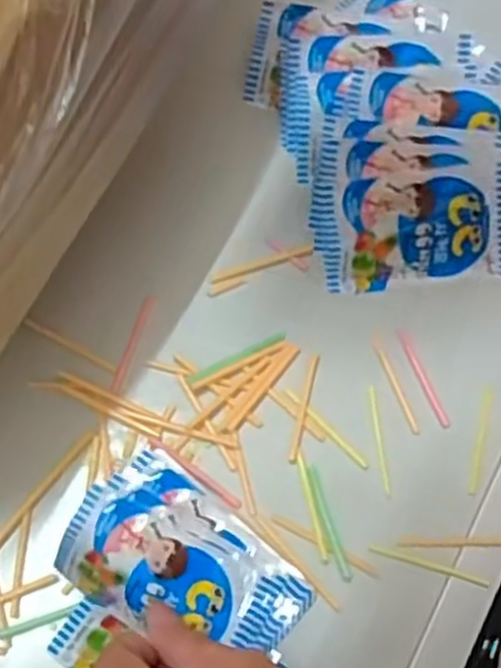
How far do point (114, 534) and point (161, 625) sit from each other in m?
0.05

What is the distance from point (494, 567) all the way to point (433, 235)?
0.18 m

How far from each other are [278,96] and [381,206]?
100 mm

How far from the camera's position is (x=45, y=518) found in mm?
385

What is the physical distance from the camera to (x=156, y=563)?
36.9 cm

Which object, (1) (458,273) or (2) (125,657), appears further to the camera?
(1) (458,273)

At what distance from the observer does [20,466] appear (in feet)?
1.30

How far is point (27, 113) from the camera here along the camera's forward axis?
10.10 inches

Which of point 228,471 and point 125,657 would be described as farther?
point 228,471

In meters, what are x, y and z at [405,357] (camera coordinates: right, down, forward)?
(0.084, 0.014, 0.436)

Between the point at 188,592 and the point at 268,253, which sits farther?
the point at 268,253

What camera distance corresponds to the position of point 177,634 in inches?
13.22

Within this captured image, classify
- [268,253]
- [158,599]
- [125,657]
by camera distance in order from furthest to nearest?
[268,253] → [158,599] → [125,657]

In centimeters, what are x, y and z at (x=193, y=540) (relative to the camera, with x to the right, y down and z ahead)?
(-2.9, 10.4, 37.7)

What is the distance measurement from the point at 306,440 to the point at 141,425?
9.0cm

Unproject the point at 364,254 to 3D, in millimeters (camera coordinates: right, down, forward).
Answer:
(62, -42, 442)

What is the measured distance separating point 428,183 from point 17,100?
260 mm

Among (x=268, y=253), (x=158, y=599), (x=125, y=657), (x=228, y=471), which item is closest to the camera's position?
(x=125, y=657)

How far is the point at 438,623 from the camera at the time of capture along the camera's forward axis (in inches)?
15.17

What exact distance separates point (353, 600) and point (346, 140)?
24.8 cm

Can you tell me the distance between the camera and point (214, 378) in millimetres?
418

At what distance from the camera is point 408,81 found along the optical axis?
465 millimetres

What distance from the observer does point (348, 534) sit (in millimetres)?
398
